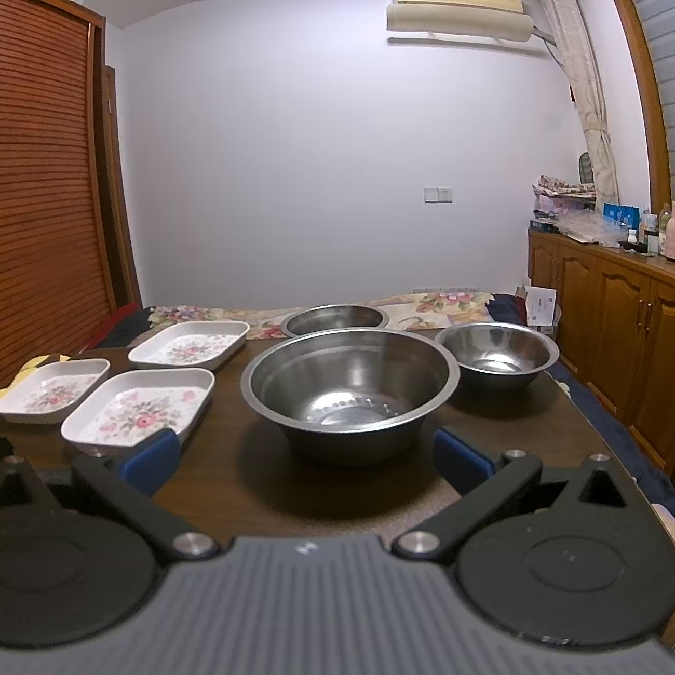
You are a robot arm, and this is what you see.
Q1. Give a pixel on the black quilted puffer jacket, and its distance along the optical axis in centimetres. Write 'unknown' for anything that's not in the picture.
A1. unknown

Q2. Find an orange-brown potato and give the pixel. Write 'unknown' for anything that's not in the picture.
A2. unknown

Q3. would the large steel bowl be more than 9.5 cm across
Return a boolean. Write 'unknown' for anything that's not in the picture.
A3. True

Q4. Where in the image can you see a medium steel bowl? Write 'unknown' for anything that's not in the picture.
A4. <496, 353>

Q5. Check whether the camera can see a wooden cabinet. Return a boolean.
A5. True

